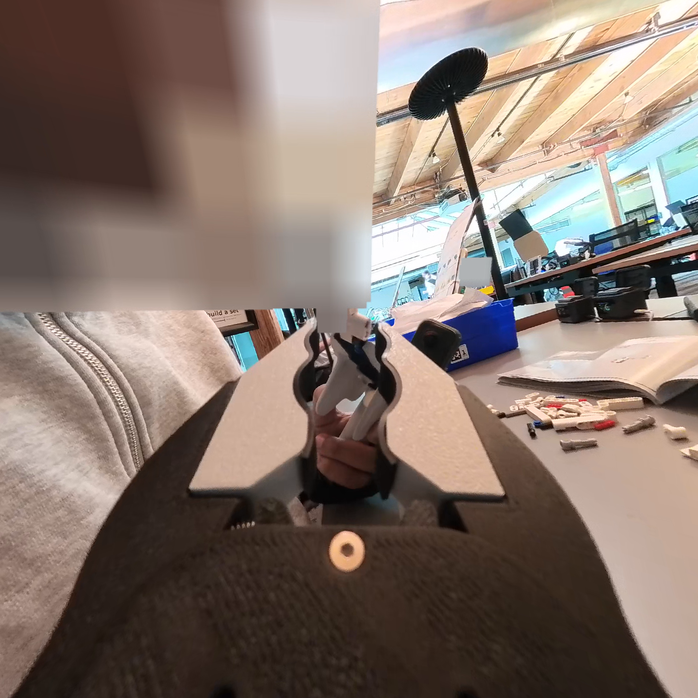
Query: Give me the direct distance from the grey table at x=625, y=516 to the blue bin at x=483, y=332. (Unit: centimetres) Just the number.
Result: 46
Query: What's the camera's distance to the open booklet at x=623, y=366? (Unit: centimetres) Just the number.
Result: 30
Query: How far back from the lens is the grey table at x=625, y=516? (Unit: centimetres) Just the number.
Result: 16
Query: what is distance of the blue bin at x=483, y=332 to the camera
(Unit: centimetres) Just the number.
Result: 59
Query: Would you say point x=583, y=251 is behind point x=67, y=540, depth-wise, from the camera's view? Return a boolean.
Result: True
